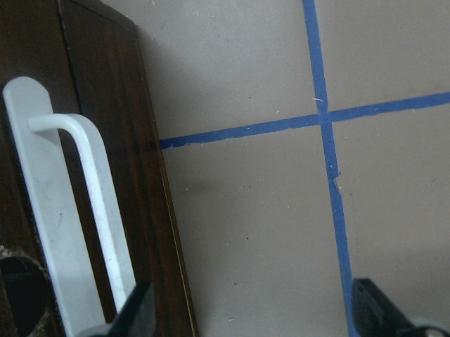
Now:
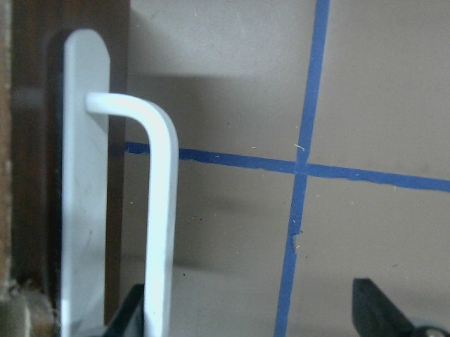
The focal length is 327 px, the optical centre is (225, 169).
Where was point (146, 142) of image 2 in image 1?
[185, 135]
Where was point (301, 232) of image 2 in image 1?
[339, 173]
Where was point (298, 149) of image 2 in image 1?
[317, 101]
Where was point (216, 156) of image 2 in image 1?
[248, 129]
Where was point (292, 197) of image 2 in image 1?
[323, 145]
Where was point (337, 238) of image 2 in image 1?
[374, 170]
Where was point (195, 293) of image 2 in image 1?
[261, 251]
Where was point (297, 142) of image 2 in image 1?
[314, 95]
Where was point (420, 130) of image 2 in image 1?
[423, 52]
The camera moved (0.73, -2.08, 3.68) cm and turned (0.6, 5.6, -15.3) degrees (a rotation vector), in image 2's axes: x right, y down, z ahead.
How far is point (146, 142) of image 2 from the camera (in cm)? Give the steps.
Match in image 1: (185, 135)
Lens distortion: small
With the camera's turn undone = (185, 135) rotated by (-0.6, -5.6, 15.3) degrees = (163, 124)
Parallax in y = 124 - 142 = -18 px
Pixels from centre = 124 - 169 = -45 px
Depth = (focal length * move down - pixels from centre * move ahead) / parallax = (327 * (-2.08) - (-45) * 3.68) / (-18) = (-680.16 - (-165.6)) / (-18) = -514.56 / (-18) = 28.6 cm
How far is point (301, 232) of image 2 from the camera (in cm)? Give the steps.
Match in image 1: (339, 173)
Lens distortion: small
With the camera's turn undone = (339, 173) rotated by (-0.6, -5.6, 15.3) degrees = (299, 201)
Parallax in y = 201 - 232 = -31 px
Pixels from centre = 201 - 169 = 32 px
Depth = (focal length * move down - pixels from centre * move ahead) / parallax = (327 * (-2.08) - 32 * 3.68) / (-31) = (-680.16 - 117.76) / (-31) = -797.92 / (-31) = 25.7 cm
